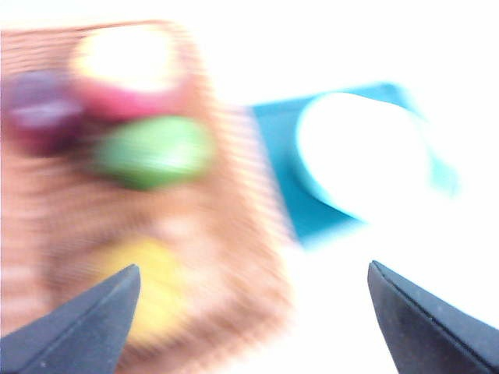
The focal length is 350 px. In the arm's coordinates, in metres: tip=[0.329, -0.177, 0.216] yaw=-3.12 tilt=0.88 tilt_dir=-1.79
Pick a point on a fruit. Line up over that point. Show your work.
Fruit: at (148, 153)
Where the gripper would land: (197, 329)
Gap right in the picture ≈ -0.051 m
Gap up in the picture ≈ 0.117 m
Picture right, in the arm's axes = (cos(yaw), sin(yaw)) = (cos(-3.12), sin(-3.12)) = (-1.000, -0.022)
Picture up, in the arm's axes = (-sin(yaw), cos(yaw)) = (0.022, -1.000)
Move = gap right × picture right + gap up × picture up = -0.051 × (-1.000, -0.022) + 0.117 × (0.022, -1.000) = (0.054, -0.116) m
Target = tip + move = (0.329, -0.177) + (0.054, -0.116) = (0.383, -0.293) m
Length of the move = √(0.054² + (-0.116)²) = 0.128 m
Already lined up (within 0.02 m)? 0.128 ≥ 0.02, so no
